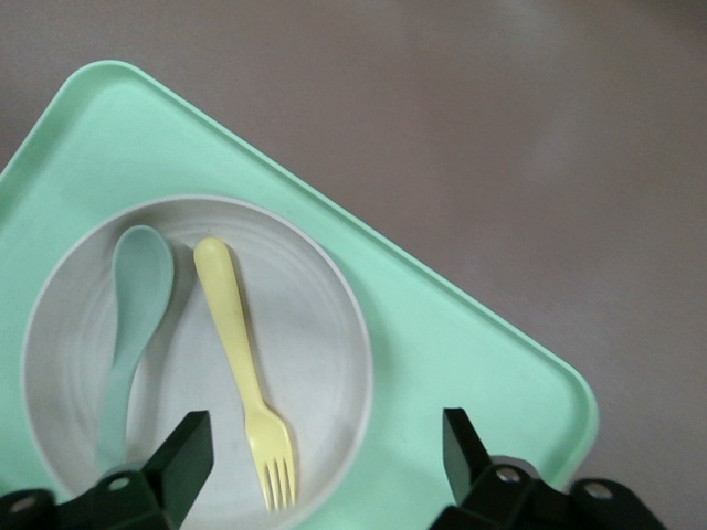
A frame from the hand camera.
Question: is the fork at (266, 430) too far away for the fingertips if they can only reach 60 millimetres? (yes/no)
Answer: Yes

Question: left or right: which way does the fork at (266, 430) go to reach the spoon at (144, 262)?
Answer: Left

Question: Compared with the plate at (310, 341), is the gripper farther left? (yes/no)
Answer: No

Question: Horizontal direction for moving the plate at (310, 341) to the tray at (116, 144)? (left/right)
Answer: Left

Question: If someone slid the plate at (310, 341) over to the fork at (266, 430), would it travel up or down in the frame?
Answer: Down

Question: Determine whether a 220 millimetres forward translation of the gripper moves the fingertips beyond the point level with the spoon at (144, 262). (yes/no)
Answer: Yes

Question: For moving the plate at (310, 341) to the tray at (116, 144), state the direction in the image: up or down.
Answer: Up

Question: To place the fork at (266, 430) at the spoon at (144, 262), would a person move it down or up in the picture?
Answer: Up

